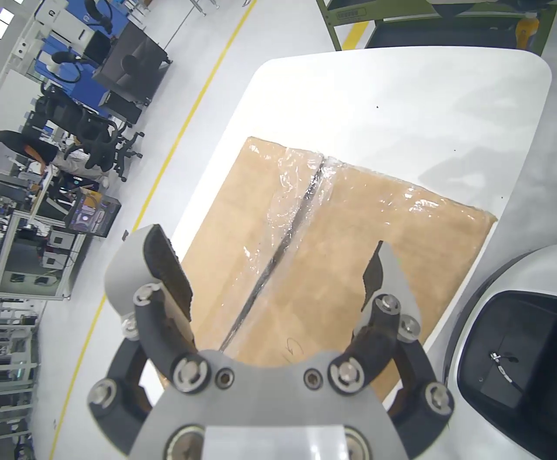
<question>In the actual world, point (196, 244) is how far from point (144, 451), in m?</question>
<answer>around 0.221 m</answer>
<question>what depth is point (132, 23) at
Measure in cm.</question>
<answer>around 232.1 cm</answer>
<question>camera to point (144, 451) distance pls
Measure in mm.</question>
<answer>around 44 mm</answer>
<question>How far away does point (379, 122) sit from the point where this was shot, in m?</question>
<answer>around 0.336 m</answer>
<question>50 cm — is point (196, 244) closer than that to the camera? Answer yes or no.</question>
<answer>yes</answer>
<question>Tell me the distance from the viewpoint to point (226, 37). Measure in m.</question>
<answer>around 2.064 m</answer>
